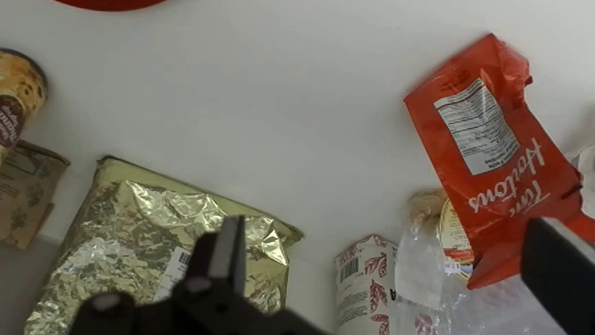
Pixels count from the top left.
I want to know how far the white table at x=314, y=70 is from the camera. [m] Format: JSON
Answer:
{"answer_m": 0.500}
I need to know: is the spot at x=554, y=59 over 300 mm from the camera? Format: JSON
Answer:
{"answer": true}
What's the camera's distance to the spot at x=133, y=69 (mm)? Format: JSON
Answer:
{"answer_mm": 528}
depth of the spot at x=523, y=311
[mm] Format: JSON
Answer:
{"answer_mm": 619}
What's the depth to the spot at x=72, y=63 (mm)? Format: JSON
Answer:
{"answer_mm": 534}
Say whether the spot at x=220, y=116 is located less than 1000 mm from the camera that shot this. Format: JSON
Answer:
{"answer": true}
